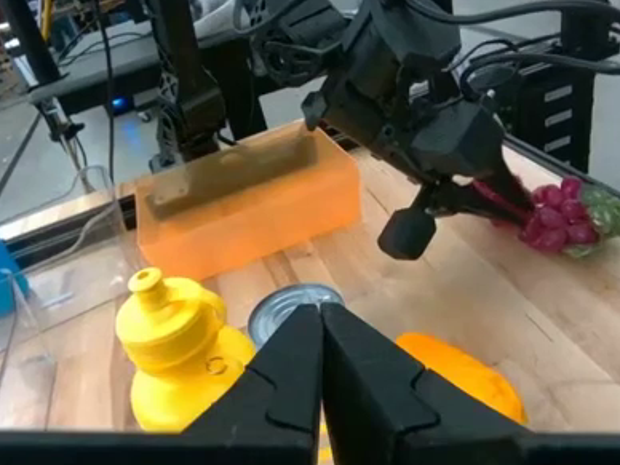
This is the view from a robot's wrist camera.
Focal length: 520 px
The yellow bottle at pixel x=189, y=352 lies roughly 15 cm from the fingertips.
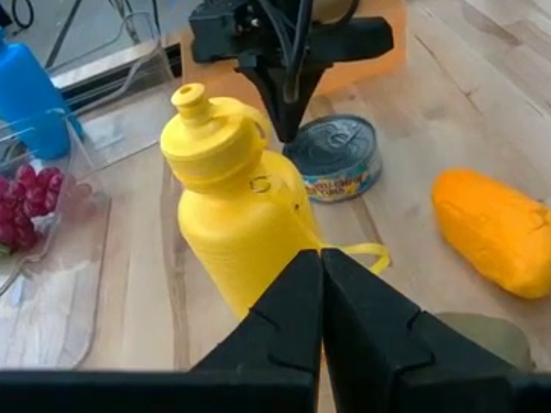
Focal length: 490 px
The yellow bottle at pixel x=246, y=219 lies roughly 14 cm from the fingertips.
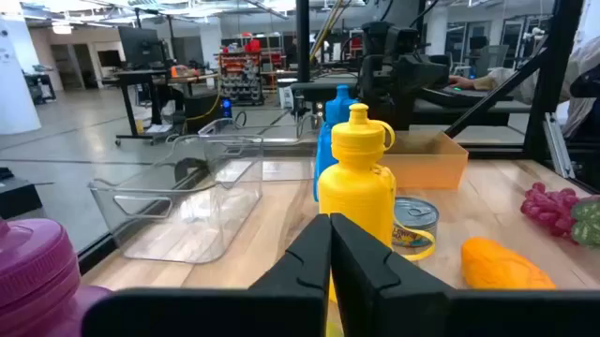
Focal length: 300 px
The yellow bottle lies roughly 16 cm from the fingertips.
